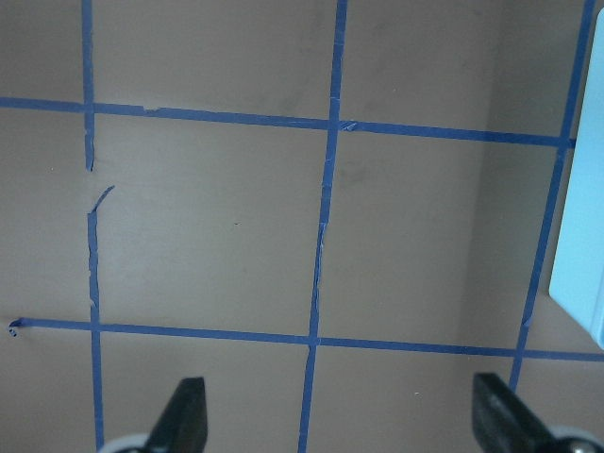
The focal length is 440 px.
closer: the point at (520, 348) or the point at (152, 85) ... The point at (152, 85)
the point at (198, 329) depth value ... 497 millimeters
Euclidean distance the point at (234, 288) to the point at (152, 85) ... 226 millimeters
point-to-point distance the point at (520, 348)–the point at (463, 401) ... 91 millimeters
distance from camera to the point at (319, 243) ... 473 millimeters
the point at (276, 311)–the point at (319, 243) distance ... 93 millimeters
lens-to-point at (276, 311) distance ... 492 millimeters
